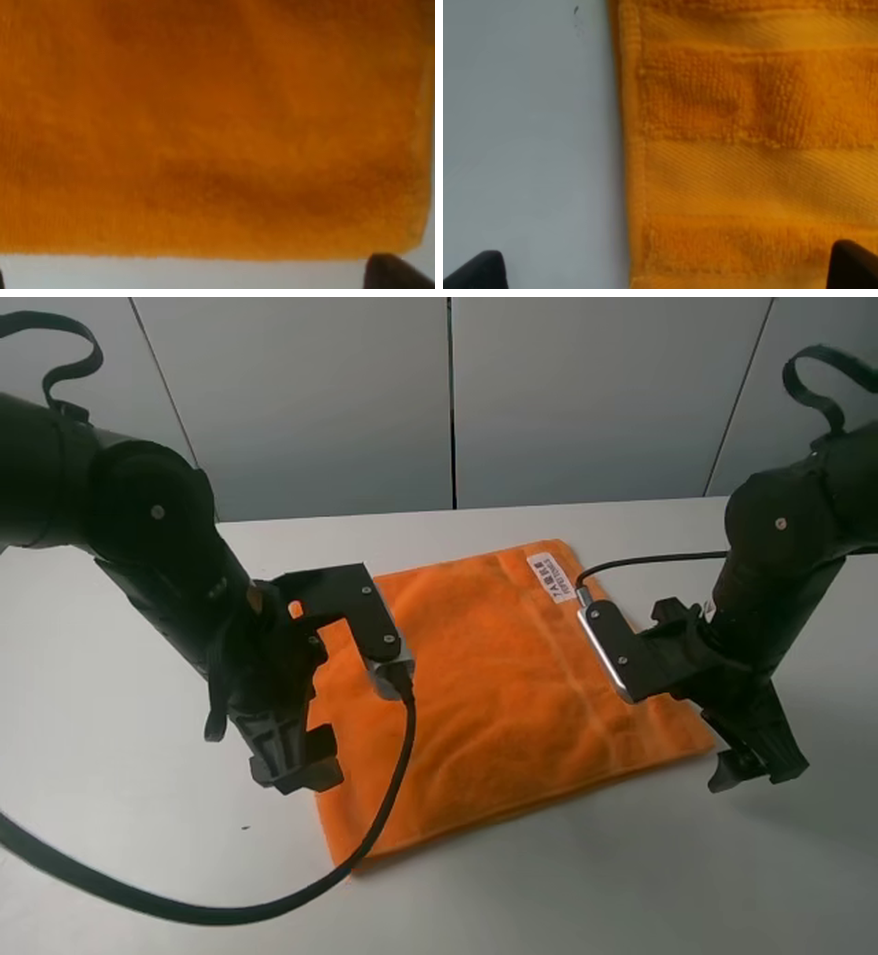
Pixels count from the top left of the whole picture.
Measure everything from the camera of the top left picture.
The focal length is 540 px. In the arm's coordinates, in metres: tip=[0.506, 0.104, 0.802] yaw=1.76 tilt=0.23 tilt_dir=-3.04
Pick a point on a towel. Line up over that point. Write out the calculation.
Towel: pixel (157, 91)
Spot straight below the gripper: (168, 213)
Error right in the picture ≈ -0.004 m
Error up in the picture ≈ 0.038 m
Picture right, in the arm's axes = (cos(yaw), sin(yaw)) = (cos(1.76), sin(1.76)) = (-0.188, 0.982)
Picture up, in the arm's axes = (-sin(yaw), cos(yaw)) = (-0.982, -0.188)
Move = error right * picture right + error up * picture up = -0.004 * (-0.188, 0.982) + 0.038 * (-0.982, -0.188) = (-0.037, -0.011) m
New position = tip + move = (0.506, 0.104) + (-0.037, -0.011) = (0.469, 0.093) m
Length of the move = sqrt((-0.037)^2 + (-0.011)^2) = 0.039 m
Lined up to begin with (within 0.02 m)? 0.039 >= 0.02, so no
